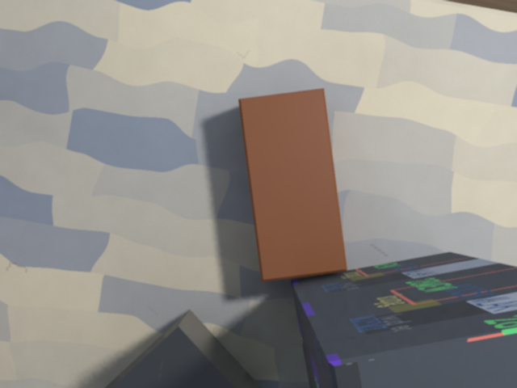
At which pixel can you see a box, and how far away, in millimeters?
[292,184], 362 millimeters

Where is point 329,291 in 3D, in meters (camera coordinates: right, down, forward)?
(0.022, 0.030, 0.314)

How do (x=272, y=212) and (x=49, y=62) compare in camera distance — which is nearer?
(x=272, y=212)

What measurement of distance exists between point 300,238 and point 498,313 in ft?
0.535

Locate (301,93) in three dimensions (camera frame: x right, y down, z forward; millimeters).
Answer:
(15, -36, 363)

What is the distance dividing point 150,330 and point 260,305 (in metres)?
0.043

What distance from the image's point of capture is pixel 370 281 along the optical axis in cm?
32.2

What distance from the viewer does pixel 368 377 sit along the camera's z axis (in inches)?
7.08

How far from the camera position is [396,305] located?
24.5cm

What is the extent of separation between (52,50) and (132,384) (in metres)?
0.136

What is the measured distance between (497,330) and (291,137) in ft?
0.619

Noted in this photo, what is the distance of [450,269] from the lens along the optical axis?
1.029 feet

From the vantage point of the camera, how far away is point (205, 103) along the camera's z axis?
15.26 inches

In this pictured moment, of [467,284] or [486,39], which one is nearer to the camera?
[467,284]

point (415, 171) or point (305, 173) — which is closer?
point (305, 173)

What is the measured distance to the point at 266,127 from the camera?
362 mm

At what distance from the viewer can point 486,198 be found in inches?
15.25

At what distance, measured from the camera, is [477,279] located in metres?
0.272
